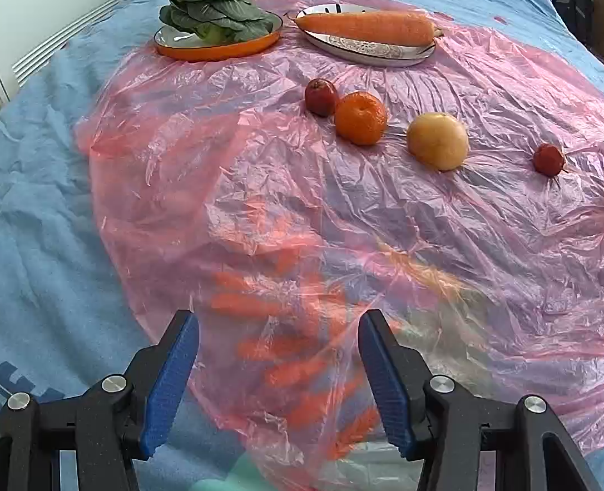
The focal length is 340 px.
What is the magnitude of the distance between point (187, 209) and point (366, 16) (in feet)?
1.110

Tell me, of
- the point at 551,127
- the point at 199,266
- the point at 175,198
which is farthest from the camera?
the point at 551,127

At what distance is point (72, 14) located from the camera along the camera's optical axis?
689 millimetres

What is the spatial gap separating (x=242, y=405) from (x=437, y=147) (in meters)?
0.225

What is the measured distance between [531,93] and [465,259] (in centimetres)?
32.1

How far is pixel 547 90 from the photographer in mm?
364

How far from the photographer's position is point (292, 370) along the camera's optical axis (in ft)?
0.542

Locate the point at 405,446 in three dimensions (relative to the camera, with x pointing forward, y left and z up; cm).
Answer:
(6.7, -2.5, -4.7)

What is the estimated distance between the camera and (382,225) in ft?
0.722

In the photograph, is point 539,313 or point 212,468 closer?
point 212,468

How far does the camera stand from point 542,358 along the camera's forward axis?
171mm

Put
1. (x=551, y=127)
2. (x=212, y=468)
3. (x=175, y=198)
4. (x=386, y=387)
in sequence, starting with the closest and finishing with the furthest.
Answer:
(x=386, y=387)
(x=212, y=468)
(x=175, y=198)
(x=551, y=127)

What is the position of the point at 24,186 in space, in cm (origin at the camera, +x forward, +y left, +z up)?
(22.5, 24.5, 5.0)

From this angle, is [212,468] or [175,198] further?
[175,198]

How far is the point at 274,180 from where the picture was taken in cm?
22.3

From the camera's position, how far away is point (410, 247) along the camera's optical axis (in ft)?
0.699

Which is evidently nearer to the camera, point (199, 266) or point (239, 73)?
point (199, 266)

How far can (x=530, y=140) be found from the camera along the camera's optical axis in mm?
284

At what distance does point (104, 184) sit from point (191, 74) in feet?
0.510

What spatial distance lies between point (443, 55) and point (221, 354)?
43.7cm

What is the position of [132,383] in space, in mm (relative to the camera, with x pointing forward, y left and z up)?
(72, 41, -35)

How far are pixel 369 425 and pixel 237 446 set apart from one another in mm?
66

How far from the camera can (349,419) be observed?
0.508 feet
